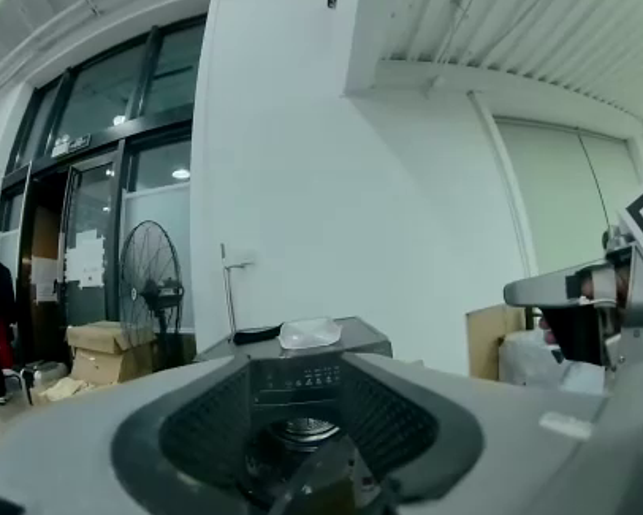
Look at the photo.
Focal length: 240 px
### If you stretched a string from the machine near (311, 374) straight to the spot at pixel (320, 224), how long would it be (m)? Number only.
0.98

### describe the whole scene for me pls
A wide-angle view of a white-walled room, with a grey appliance that looks like a washing machine in the lower middle, a clear or whitish object and a dark one on top of it. On the left are a dark-framed glass door, a black standing fan and a cardboard box. On the right there's part of a grey device with a hand at it, and a pale panelled door or window behind.

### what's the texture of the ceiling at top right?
It's corrugated, with parallel ridges running across it.

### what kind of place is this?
indoor room, looks like a workspace

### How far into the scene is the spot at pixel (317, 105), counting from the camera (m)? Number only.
1.54

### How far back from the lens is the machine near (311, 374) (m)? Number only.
0.62

